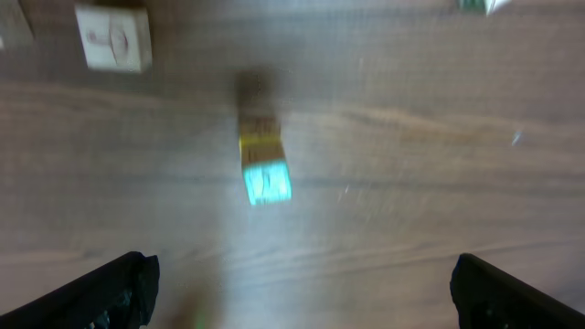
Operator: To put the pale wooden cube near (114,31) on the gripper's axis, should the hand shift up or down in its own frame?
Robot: Shift up.
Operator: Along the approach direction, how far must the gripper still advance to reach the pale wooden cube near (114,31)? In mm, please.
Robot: 107 mm along the approach axis.
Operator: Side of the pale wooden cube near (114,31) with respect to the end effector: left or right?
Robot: left
